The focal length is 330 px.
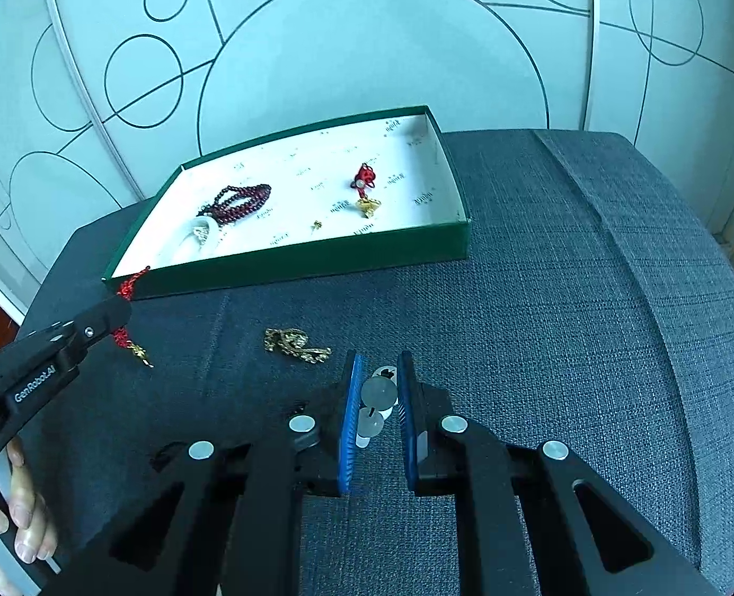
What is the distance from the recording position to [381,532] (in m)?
0.129

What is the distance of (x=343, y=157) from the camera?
1.108 ft

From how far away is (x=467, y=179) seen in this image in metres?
0.276

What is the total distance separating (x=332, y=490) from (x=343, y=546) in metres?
0.101

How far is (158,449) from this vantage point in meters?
0.170

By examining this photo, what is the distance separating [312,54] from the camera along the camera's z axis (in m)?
0.301

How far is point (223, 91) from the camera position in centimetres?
33.1

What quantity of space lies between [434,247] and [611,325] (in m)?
0.130

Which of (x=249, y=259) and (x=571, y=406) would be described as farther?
(x=249, y=259)

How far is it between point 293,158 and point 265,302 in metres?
0.214

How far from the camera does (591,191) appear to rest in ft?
0.790

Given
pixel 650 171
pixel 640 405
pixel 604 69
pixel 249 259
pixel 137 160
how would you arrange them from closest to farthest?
pixel 640 405 < pixel 249 259 < pixel 650 171 < pixel 604 69 < pixel 137 160

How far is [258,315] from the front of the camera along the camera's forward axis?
22.5 centimetres

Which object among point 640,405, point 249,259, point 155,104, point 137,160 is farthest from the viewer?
point 137,160

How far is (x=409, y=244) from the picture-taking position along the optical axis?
207 mm

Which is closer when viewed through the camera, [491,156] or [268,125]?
[491,156]

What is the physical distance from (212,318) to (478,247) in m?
0.207

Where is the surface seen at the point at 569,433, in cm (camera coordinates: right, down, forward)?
(10.5, 7.2, 13.7)

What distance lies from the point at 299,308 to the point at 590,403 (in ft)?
0.632

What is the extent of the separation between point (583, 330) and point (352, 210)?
203 mm

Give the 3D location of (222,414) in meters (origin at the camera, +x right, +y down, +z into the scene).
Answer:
(-0.091, 0.073, 0.181)

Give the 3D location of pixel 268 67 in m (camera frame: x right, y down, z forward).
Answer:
(-0.123, -0.277, 0.312)

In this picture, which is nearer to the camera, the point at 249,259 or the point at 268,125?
the point at 249,259
